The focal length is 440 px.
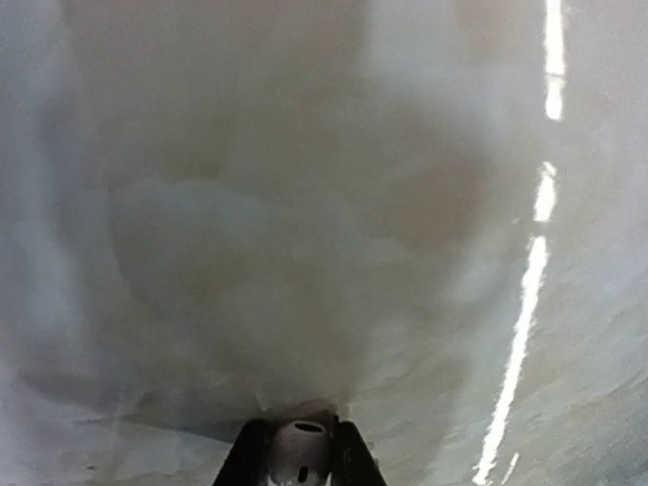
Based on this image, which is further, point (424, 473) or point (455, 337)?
point (424, 473)

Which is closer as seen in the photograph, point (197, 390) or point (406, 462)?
point (197, 390)

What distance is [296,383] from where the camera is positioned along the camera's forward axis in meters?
0.088

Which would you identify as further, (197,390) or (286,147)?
(197,390)

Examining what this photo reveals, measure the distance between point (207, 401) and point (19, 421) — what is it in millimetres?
51

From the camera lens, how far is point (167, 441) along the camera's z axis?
0.093 meters

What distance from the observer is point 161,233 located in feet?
0.212

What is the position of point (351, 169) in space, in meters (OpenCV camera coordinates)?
(0.004, -0.011, 0.064)

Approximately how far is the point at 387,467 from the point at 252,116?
0.103 metres

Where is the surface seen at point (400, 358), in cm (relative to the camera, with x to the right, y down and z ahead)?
(1.6, 2.4, 8.9)

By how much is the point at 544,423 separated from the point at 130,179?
135 millimetres

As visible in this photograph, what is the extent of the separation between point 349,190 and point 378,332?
0.031 m

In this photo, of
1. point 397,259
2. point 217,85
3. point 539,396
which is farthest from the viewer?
point 539,396

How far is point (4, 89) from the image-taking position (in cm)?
4.8

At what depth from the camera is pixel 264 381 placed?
86 mm

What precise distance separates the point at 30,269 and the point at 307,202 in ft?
0.162

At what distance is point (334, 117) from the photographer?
0.060 metres

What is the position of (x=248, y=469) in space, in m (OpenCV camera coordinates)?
(-0.014, 0.043, 0.075)

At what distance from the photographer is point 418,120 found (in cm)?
6.2

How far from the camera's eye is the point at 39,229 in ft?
0.198

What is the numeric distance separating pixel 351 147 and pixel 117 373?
0.063 m

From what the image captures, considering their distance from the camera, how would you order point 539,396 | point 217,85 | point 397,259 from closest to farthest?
1. point 217,85
2. point 397,259
3. point 539,396

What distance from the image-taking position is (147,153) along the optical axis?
0.189ft
